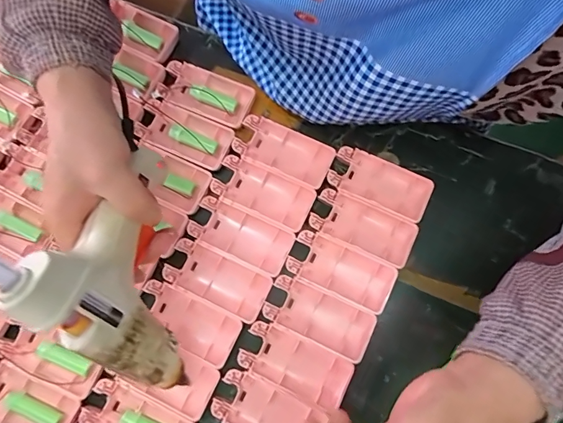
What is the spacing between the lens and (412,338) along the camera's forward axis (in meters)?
0.350

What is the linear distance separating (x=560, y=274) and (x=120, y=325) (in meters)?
0.278

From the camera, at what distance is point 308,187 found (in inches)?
14.56

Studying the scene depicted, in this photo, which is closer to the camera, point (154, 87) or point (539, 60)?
point (539, 60)

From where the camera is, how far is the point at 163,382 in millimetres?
291

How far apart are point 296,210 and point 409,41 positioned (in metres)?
0.171

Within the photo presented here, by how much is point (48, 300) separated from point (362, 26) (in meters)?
0.253

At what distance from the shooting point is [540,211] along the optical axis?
0.368m

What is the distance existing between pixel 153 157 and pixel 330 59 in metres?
0.161

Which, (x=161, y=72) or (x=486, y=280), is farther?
(x=161, y=72)

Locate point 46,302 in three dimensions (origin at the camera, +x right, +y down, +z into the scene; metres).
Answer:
(-0.127, 0.049, 0.214)

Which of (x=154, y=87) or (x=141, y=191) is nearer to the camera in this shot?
(x=141, y=191)

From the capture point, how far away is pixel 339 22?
10.43 inches

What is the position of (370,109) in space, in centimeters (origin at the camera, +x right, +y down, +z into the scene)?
(7.3, -8.4, 32.1)

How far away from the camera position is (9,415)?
0.334 m

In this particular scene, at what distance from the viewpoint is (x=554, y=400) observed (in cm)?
20.2

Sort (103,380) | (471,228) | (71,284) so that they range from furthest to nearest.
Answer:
(471,228)
(103,380)
(71,284)

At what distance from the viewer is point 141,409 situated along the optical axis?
13.14 inches

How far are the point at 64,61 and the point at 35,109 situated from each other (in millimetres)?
162

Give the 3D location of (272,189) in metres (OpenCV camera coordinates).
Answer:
(-0.008, -0.021, 0.376)

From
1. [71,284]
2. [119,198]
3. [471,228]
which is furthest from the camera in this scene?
[471,228]

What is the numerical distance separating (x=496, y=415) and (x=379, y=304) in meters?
0.156

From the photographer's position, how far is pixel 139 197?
0.860 ft
